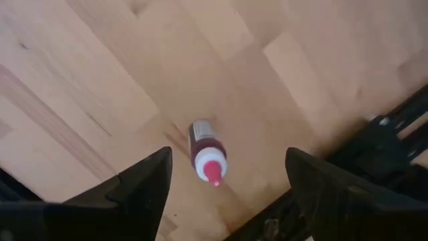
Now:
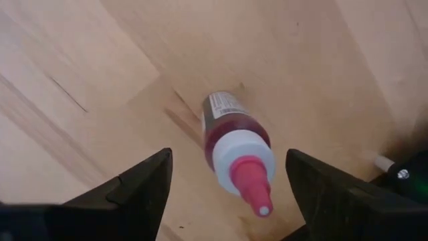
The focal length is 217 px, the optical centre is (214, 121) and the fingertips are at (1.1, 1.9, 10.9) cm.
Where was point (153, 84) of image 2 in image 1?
[156, 116]
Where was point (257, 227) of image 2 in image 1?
[229, 214]
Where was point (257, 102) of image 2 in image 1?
[223, 126]
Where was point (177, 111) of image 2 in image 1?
[172, 134]
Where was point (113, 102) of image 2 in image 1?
[129, 129]
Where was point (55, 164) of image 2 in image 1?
[87, 171]
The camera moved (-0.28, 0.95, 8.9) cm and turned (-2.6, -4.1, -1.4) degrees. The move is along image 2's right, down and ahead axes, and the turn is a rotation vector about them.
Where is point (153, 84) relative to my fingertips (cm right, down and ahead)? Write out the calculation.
Same point in image 1: (156, 116)
Lens distortion: small
With the camera's turn undone = (156, 116) rotated by (2.6, 4.1, 1.4) degrees = (173, 105)
Disparity in y = 105 - 84 = 21 px
Pixels from centre = 105 - 121 = -16 px
Depth = (focal length · move down - pixels from centre · move ahead) / disparity = (217 · 0.95 - (-16) · 8.9) / 21 = (206.15 - (-142.4)) / 21 = 348.55 / 21 = 16.6 cm
Right of the camera = (x - centre x) · depth / focal length = (153 - 214) · 16.6 / 217 = -4.7 cm
Down from the camera = (y - centre y) · depth / focal length = (84 - 121) · 16.6 / 217 = -2.8 cm
Offset = (right, down, depth) - fingertips = (-4.7, -2.8, 16.6) - (1.1, 1.9, 10.9) = (-5.8, -4.7, 5.7) cm
Between the fingers? no
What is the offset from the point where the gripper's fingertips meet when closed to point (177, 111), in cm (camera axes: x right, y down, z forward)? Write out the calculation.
Same point in image 1: (172, 134)
Lens distortion: small, but there's too little parallax to triangulate reliably
Depth by eye ≈ 17.1 cm
Right of the camera = (x - centre x) · depth / focal length = (177 - 214) · 17.1 / 217 = -2.9 cm
Down from the camera = (y - centre y) · depth / focal length = (111 - 121) · 17.1 / 217 = -0.8 cm
Offset = (right, down, depth) - fingertips = (-2.9, -0.8, 17.1) - (1.1, 1.9, 10.9) = (-4.0, -2.7, 6.2) cm
Between the fingers? no
